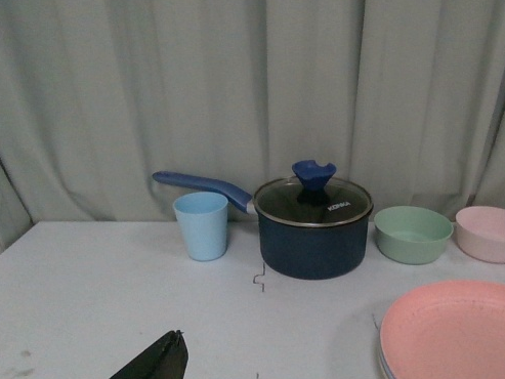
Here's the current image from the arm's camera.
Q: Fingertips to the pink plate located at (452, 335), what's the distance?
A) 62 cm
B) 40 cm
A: B
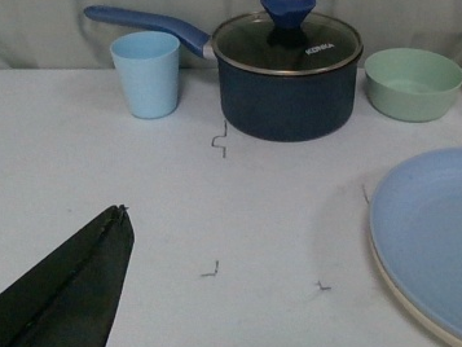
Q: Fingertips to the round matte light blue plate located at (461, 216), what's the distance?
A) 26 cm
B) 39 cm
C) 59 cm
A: B
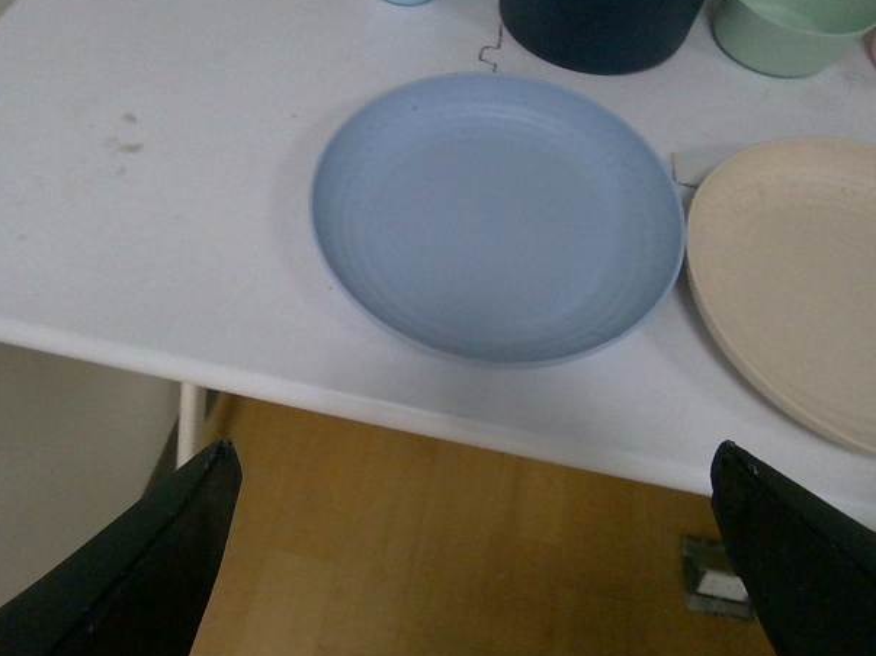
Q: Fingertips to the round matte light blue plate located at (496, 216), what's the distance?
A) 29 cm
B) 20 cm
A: A
